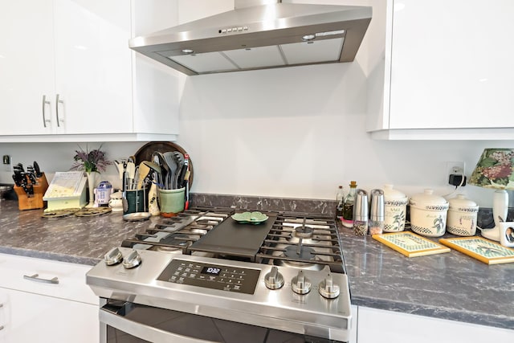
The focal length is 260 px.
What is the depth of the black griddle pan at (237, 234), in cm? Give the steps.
Endpoints: (187, 250), (276, 216)
True size ≈ 35.8 cm
Size in pixels = √((276 - 187)² + (250 - 216)²) = 95 px
Depth = focal length × true size / size in pixels = 260 × 35.8 / 95 = 98.0 cm
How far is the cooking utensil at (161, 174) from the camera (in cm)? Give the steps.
Endpoints: (157, 151), (165, 188)
True size ≈ 20.3 cm
Size in pixels = √((165 - 157)² + (188 - 151)²) = 38 px
Depth = focal length × true size / size in pixels = 260 × 20.3 / 38 = 138.9 cm
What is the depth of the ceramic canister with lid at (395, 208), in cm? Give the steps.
Endpoints: (392, 185), (393, 232)
True size ≈ 20.5 cm
Size in pixels = √((393 - 392)² + (232 - 185)²) = 47 px
Depth = focal length × true size / size in pixels = 260 × 20.5 / 47 = 113.4 cm
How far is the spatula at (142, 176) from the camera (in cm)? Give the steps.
Endpoints: (147, 166), (136, 188)
True size ≈ 13.8 cm
Size in pixels = √((147 - 136)² + (188 - 166)²) = 25 px
Depth = focal length × true size / size in pixels = 260 × 13.8 / 25 = 143.5 cm
